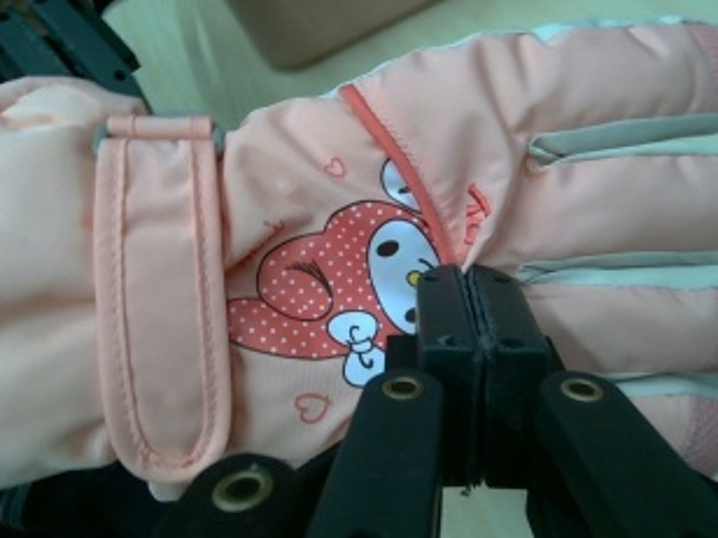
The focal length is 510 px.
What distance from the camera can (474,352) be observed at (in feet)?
0.254

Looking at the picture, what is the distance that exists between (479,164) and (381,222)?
2.6 cm

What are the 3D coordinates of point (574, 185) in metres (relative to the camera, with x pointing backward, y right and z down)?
(-0.109, 0.048, -0.019)

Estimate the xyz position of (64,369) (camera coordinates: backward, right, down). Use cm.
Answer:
(-10.0, -5.4, 1.9)

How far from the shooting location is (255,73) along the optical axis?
34.2cm

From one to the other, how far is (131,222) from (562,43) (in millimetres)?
99

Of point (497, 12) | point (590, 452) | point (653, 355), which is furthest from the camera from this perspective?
point (497, 12)

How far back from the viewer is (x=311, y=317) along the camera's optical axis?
0.113 meters

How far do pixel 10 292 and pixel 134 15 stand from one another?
16.77 inches

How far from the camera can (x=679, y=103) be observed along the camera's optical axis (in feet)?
0.341

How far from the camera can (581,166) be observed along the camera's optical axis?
0.363ft

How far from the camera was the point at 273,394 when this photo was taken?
105mm

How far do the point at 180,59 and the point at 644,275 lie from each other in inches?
14.55

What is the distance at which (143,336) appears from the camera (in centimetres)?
9.8

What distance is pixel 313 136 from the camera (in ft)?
0.393

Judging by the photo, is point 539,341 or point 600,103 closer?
point 539,341

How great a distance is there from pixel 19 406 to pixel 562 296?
107mm

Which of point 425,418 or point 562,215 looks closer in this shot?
point 425,418

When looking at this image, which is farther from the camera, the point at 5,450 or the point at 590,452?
the point at 5,450

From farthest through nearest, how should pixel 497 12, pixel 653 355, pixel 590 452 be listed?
1. pixel 497 12
2. pixel 653 355
3. pixel 590 452

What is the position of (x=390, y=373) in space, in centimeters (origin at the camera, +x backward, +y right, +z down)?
(-7.4, 0.5, 1.5)

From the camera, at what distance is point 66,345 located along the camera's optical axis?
100 millimetres

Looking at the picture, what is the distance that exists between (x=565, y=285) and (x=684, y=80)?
51mm
